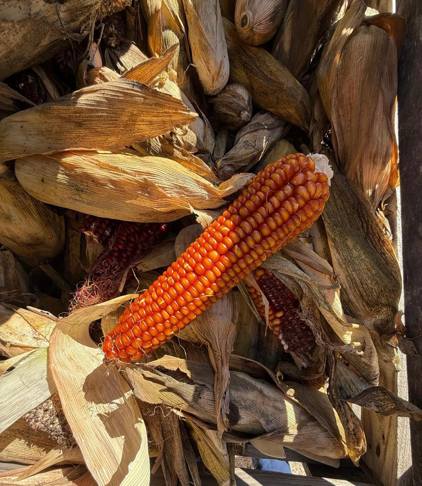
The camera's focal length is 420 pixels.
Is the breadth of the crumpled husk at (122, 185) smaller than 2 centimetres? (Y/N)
N
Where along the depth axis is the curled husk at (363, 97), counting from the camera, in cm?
Its depth is about 33.6 centimetres.
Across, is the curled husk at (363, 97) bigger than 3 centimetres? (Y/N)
Y
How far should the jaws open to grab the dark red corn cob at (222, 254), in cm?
4.2 centimetres
